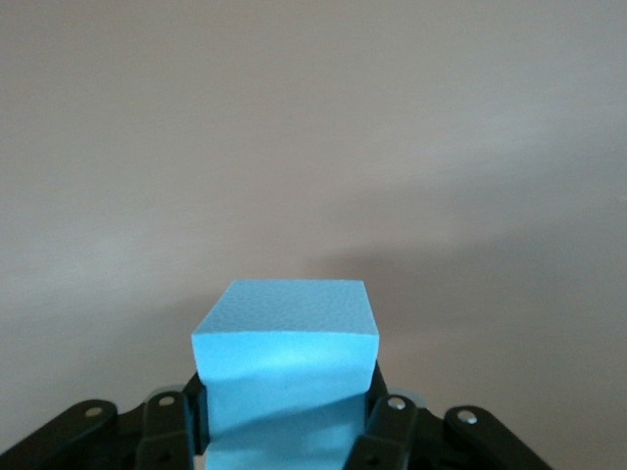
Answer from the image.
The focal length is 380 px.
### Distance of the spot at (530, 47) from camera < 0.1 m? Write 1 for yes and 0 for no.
0

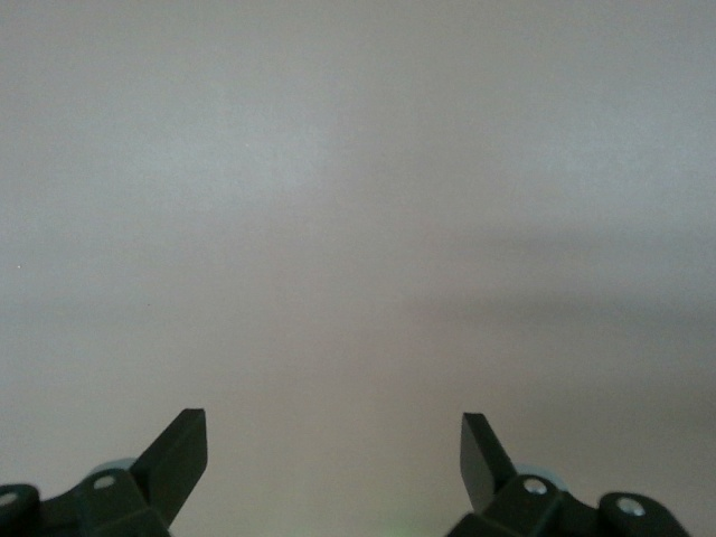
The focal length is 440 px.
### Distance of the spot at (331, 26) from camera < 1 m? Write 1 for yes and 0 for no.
1

